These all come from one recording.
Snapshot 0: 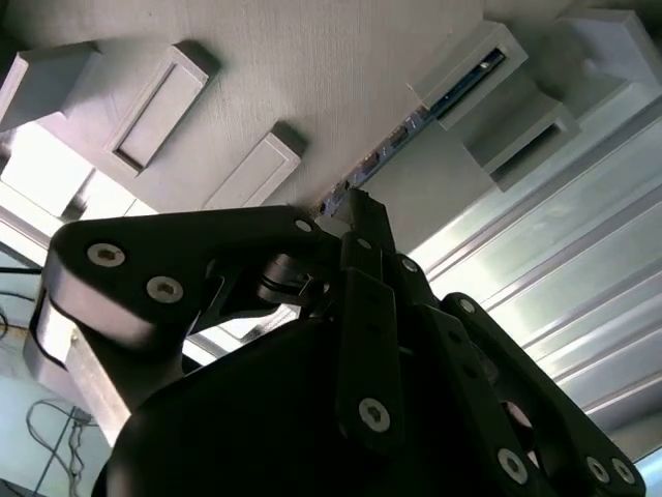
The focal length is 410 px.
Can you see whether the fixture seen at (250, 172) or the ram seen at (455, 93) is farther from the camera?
Seen from the camera, of the fixture seen at (250, 172) and the ram seen at (455, 93) the further one is the fixture.
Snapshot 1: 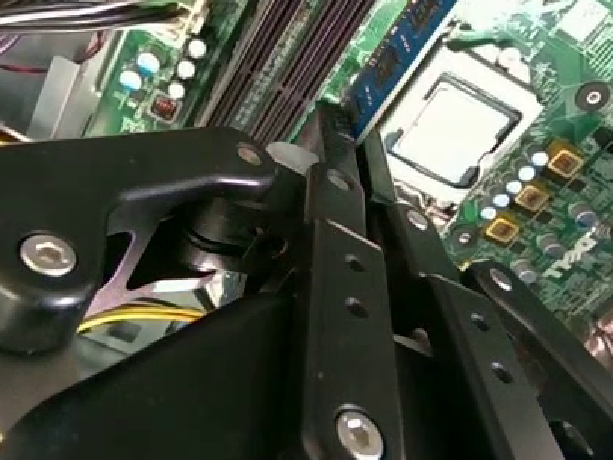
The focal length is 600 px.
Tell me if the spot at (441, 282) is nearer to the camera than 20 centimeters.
yes
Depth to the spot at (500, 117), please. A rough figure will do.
The camera sees the spot at (500, 117) at a depth of 21 centimeters.
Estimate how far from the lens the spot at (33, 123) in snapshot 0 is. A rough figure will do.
In camera coordinates, the spot at (33, 123) in snapshot 0 has a depth of 18 centimeters.
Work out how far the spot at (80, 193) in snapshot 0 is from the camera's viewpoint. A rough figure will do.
The z-distance from the camera to the spot at (80, 193) in snapshot 0 is 20 centimeters.
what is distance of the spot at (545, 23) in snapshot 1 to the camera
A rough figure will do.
Seen from the camera, the spot at (545, 23) in snapshot 1 lies at a depth of 20 centimeters.
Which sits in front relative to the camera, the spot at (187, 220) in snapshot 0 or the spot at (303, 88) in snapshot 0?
Between the spot at (187, 220) in snapshot 0 and the spot at (303, 88) in snapshot 0, the one that comes first in depth is the spot at (187, 220) in snapshot 0.
